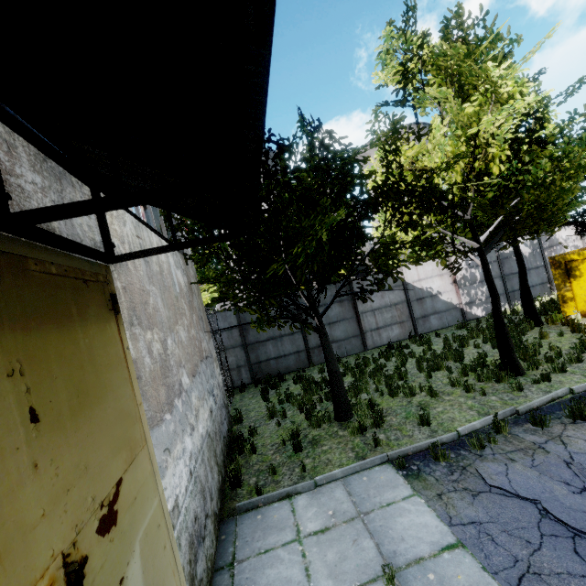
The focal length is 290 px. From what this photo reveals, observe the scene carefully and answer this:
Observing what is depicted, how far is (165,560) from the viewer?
2832mm

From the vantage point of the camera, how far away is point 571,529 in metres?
3.59

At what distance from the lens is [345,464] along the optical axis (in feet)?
19.6

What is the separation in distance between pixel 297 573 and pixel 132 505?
2768mm

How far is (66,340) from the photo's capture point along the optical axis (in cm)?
217

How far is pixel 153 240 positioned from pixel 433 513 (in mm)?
6321

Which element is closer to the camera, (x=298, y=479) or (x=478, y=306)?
(x=298, y=479)

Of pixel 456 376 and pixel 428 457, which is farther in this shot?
pixel 456 376

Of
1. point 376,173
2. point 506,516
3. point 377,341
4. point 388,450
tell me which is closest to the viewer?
point 506,516

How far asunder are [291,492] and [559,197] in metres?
9.41

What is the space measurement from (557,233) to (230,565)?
21838 mm

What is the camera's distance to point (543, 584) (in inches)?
122

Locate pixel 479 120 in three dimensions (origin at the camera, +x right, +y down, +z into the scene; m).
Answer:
(4.97, -4.60, 7.82)

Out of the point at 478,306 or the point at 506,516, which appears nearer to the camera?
the point at 506,516

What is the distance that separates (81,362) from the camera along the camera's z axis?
2.29 metres

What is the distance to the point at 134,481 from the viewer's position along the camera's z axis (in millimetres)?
2623

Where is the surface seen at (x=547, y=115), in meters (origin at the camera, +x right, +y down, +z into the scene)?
(9.08, -6.33, 10.47)

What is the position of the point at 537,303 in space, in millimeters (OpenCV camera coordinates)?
(12720, 549, 15273)

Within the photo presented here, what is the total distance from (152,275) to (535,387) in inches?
352

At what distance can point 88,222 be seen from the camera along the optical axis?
302cm

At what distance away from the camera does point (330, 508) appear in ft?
16.1

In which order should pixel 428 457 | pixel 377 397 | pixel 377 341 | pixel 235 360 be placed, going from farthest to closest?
pixel 377 341 → pixel 235 360 → pixel 377 397 → pixel 428 457

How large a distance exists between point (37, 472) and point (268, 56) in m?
2.35
